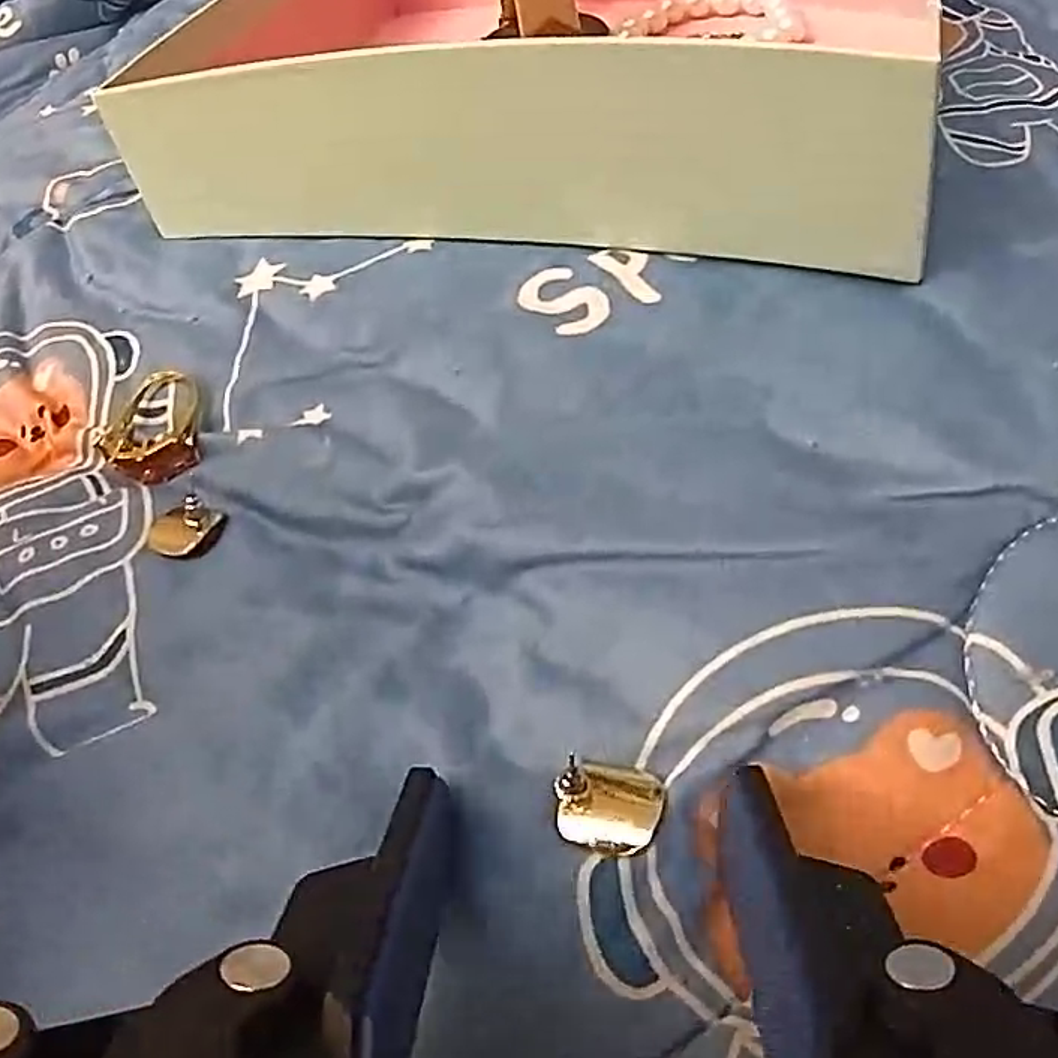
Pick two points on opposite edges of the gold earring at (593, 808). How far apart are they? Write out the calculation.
Physical span ≈ 1.4 cm
Opposite edges: (556, 802), (662, 819)
Span in pixels = sqrt((662 - 556)^2 + (819 - 802)^2) = 107 px
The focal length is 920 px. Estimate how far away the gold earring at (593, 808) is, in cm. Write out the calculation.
Distance from the camera = focal length * physical span / span in pixels = 920 * 1.4 / 107 = 12.0 cm
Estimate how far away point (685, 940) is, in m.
0.11
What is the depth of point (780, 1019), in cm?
8.1
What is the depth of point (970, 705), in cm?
12.2
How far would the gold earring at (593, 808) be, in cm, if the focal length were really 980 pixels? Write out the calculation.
Distance from the camera = focal length * physical span / span in pixels = 980 * 1.4 / 107 = 12.8 cm
